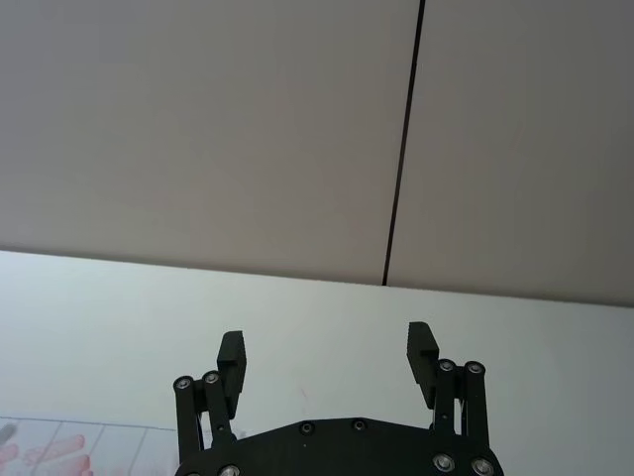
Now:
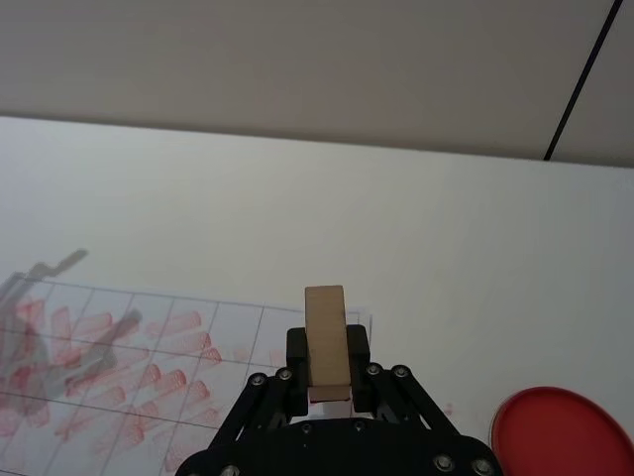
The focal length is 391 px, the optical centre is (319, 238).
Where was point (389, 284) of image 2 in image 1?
[257, 392]
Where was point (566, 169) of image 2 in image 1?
[397, 291]
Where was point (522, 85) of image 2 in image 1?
[355, 234]
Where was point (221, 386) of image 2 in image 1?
out of view
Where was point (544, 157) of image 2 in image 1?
[382, 283]
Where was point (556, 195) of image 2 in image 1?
[389, 312]
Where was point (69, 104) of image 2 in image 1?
out of view
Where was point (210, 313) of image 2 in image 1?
[94, 434]
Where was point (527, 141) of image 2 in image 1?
[368, 272]
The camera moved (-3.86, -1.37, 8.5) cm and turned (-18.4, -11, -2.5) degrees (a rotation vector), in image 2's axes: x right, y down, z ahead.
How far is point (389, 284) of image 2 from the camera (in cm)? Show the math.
Same point in image 1: (257, 392)
Lens distortion: small
Corrected for the turn = (257, 392) rotated by (18.4, 11, 2.5) degrees = (331, 257)
Parallax in x = 331 - 389 = -58 px
Pixels from centre = 331 - 319 = 12 px
Depth = (focal length · move right - pixels from centre · move ahead) / parallax = (391 · (-3.86) - 12 · 8.5) / (-58) = (-1509.26 - 102) / (-58) = -1611.26 / (-58) = 27.8 cm
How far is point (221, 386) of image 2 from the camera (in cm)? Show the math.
Same point in image 1: out of view, so can't triangulate
Depth ≈ 24.4 cm
